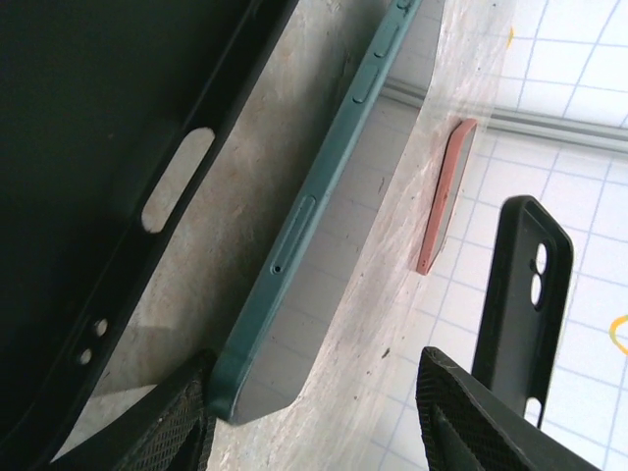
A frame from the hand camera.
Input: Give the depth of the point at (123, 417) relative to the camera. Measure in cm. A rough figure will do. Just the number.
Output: 6
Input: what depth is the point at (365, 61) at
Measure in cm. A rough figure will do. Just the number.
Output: 10
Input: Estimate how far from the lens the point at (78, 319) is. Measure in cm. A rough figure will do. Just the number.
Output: 6
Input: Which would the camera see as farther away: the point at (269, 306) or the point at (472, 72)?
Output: point at (472, 72)
